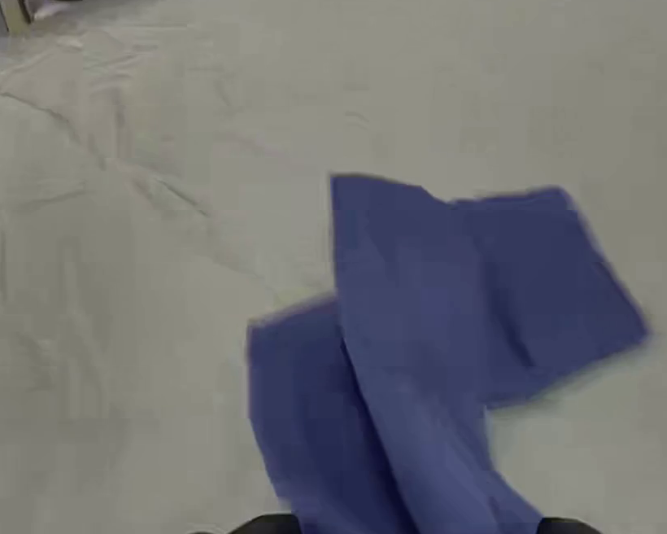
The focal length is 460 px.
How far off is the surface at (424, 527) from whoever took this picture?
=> It's about 11.6 centimeters away.
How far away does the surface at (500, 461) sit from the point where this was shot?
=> Depth: 13.7 centimeters.
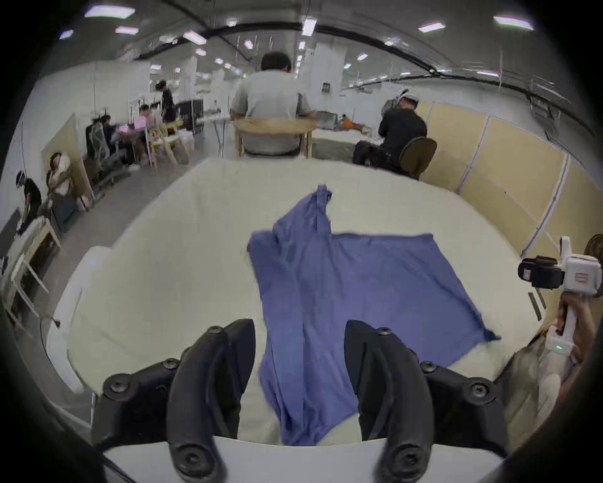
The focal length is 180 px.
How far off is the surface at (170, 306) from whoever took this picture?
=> It's about 26.7 centimeters away.
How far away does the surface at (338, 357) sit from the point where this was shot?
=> Depth: 24.6 centimeters.
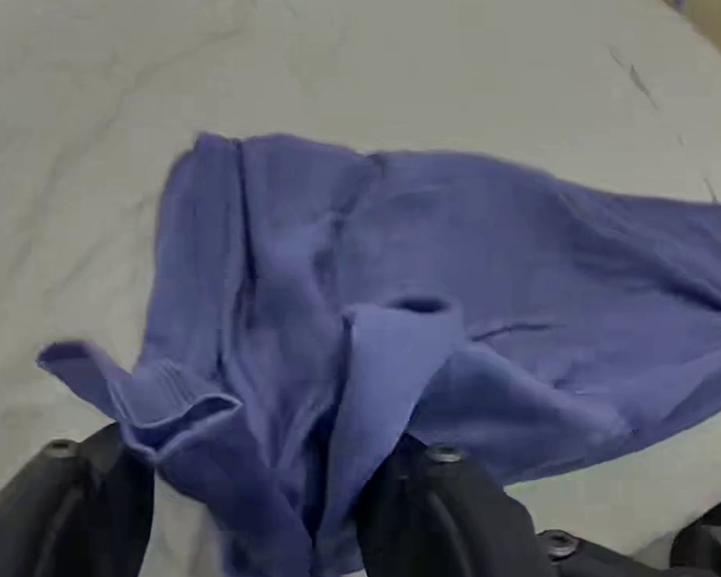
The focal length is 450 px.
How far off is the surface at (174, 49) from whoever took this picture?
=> It's about 25.2 centimeters away.
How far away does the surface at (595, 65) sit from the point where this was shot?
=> Depth: 44.0 centimeters.
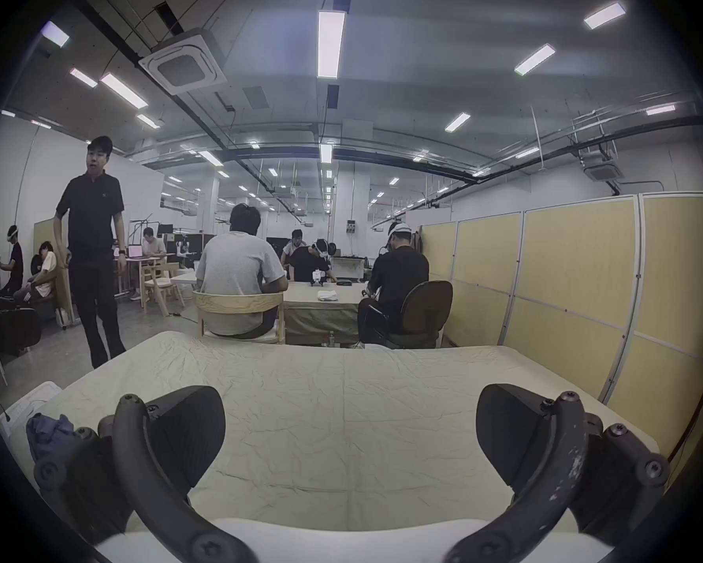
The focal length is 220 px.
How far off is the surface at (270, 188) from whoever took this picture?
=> It's about 735.9 centimeters away.
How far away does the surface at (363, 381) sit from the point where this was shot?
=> Depth: 78.1 centimeters.
